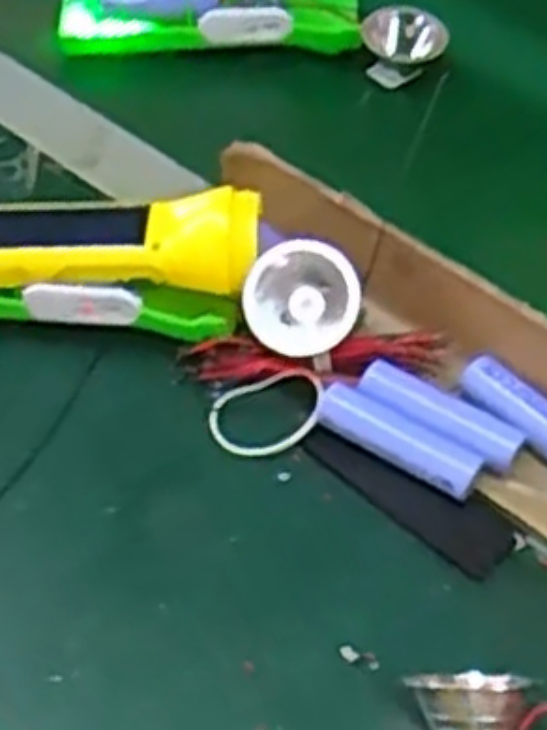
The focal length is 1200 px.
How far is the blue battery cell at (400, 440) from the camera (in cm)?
46.0
